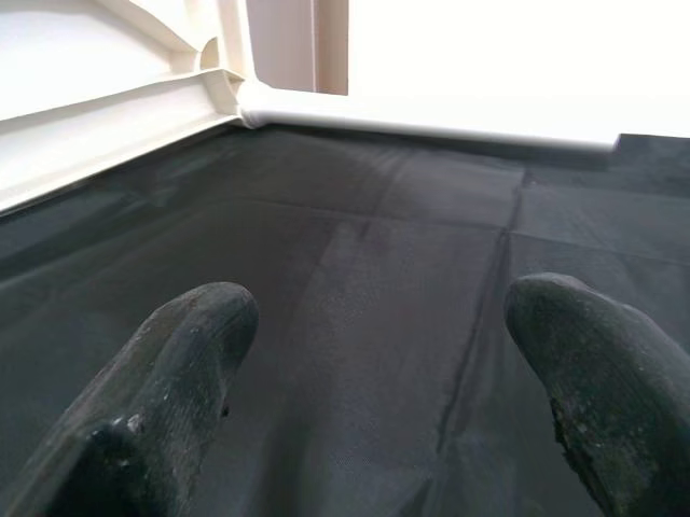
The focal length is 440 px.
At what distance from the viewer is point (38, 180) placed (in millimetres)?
321

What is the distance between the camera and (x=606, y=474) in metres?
0.069

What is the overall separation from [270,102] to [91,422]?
463 millimetres

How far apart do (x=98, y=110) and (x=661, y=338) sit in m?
0.415

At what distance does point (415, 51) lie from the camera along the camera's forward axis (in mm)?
548

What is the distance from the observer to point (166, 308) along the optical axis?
0.268 feet

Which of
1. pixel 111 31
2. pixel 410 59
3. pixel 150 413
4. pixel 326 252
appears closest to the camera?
pixel 150 413

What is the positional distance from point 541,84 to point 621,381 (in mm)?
514

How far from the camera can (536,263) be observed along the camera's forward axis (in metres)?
0.254

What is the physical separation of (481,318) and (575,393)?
0.142 meters

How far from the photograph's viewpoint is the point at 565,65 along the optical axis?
1.575ft

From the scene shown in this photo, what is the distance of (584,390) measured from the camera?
73 millimetres

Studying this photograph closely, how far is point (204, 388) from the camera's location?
0.074 m

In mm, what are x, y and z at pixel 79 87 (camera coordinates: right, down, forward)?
(-212, -132, 348)

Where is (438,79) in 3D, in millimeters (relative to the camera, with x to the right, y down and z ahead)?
(117, -217, 546)

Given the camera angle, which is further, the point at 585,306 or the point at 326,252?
the point at 326,252

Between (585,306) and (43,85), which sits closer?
(585,306)

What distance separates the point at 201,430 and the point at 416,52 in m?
0.563

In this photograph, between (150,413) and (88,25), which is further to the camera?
(88,25)

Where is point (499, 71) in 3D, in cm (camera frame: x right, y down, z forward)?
(18.1, -21.2, 51.0)

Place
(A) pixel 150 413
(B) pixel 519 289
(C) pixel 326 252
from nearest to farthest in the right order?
(A) pixel 150 413
(B) pixel 519 289
(C) pixel 326 252

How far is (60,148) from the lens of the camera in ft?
1.117
